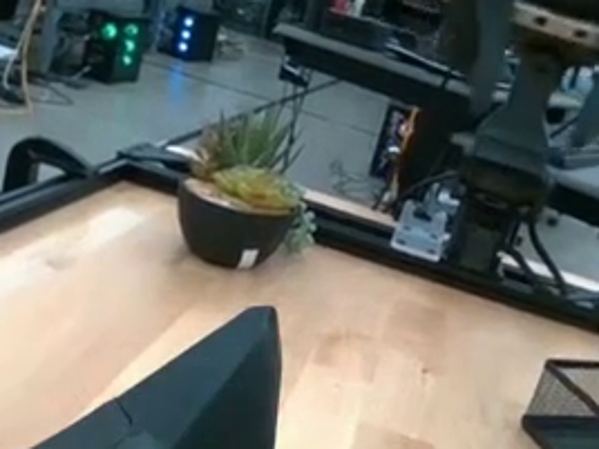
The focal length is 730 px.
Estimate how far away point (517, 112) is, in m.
0.66
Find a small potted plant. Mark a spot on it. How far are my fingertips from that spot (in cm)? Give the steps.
Where the fingertips would meet: at (435, 325), depth: about 11.0 cm
Small potted plant: at (244, 215), depth: about 57.7 cm
Ahead = object depth - fingertip depth = 57.7 - 11.0 = 46.7 cm
Right of the fingertips: about -10.8 cm
Down from the fingertips: about -0.6 cm
Distance = sqrt(ahead^2 + right^2 + down^2) = sqrt(46.7^2 + (-10.8)^2 + (-0.6)^2) = 47.9 cm
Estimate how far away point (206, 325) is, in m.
0.50
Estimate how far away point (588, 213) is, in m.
1.14
